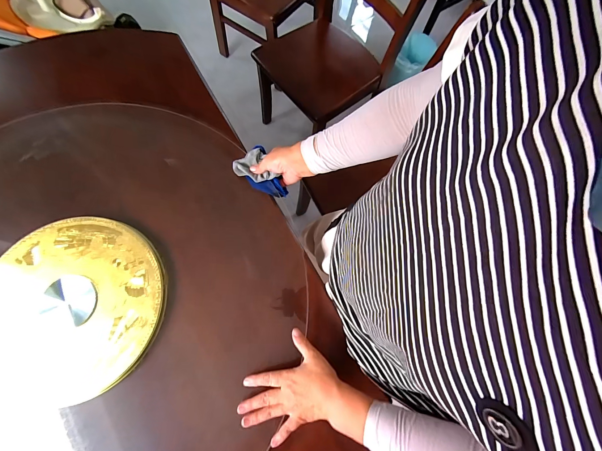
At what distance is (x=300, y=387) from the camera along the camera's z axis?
433 millimetres

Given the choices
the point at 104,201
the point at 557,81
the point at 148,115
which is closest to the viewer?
the point at 557,81

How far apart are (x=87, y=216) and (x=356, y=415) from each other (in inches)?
23.68

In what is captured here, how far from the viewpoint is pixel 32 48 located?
2.326 feet

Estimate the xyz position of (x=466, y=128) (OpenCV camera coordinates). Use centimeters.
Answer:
(12.4, -7.3, 21.0)

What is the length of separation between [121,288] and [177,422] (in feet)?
0.849

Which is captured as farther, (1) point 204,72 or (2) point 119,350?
(1) point 204,72

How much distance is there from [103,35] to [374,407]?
100.0 cm

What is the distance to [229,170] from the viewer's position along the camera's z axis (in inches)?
24.32

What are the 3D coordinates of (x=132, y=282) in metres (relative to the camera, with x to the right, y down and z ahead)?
(-0.318, 0.108, 0.528)

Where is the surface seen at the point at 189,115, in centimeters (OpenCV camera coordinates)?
(-25.6, -25.1, 64.0)

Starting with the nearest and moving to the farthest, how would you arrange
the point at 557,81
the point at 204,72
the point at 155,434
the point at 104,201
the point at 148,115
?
the point at 557,81
the point at 155,434
the point at 104,201
the point at 148,115
the point at 204,72

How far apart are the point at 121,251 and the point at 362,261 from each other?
1.555ft

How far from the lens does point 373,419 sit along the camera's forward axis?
1.177ft

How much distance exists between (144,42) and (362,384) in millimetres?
928

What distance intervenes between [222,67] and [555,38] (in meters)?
1.901

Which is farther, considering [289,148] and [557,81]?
[289,148]

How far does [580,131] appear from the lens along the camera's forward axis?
14.3cm

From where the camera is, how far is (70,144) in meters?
0.596

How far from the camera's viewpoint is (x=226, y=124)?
671 mm

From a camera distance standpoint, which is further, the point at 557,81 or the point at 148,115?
the point at 148,115

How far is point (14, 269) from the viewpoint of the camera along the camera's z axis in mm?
548

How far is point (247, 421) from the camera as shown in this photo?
0.443 metres
